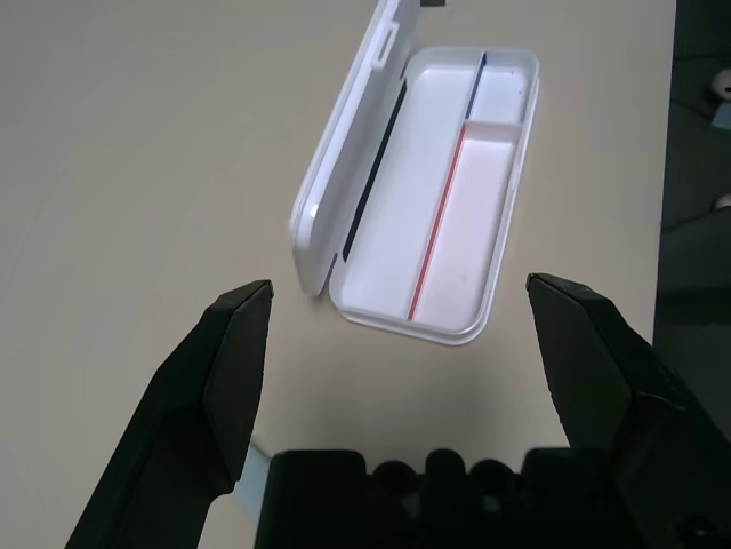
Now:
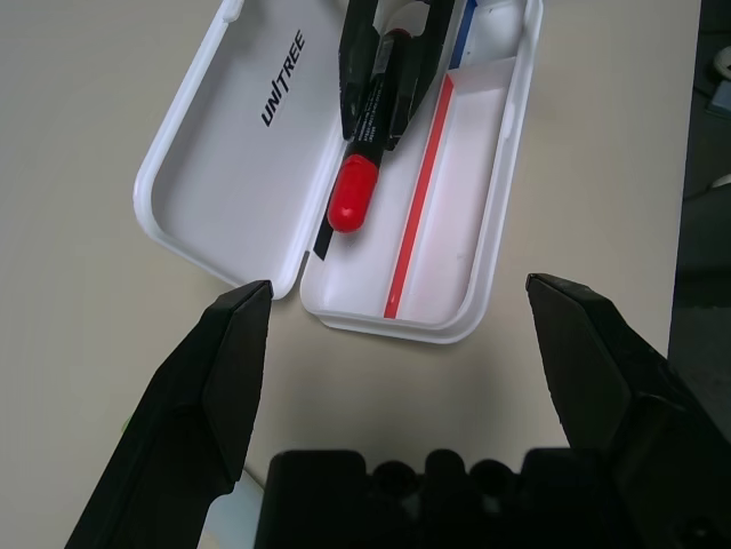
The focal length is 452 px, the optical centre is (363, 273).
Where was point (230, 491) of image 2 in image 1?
on the gripper
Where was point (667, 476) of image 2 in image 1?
on the gripper
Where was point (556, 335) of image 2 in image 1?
on the gripper
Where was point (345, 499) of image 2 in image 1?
on the gripper
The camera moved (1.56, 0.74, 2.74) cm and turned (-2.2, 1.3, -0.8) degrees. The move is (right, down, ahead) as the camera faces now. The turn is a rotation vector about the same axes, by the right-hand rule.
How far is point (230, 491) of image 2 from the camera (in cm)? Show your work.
Match in image 1: it moves with the camera, so can't triangulate
Depth by eye ~ 9.0 cm
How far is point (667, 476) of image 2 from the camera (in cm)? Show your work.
Match in image 1: it moves with the camera, so can't triangulate
Depth by eye ~ 6.9 cm
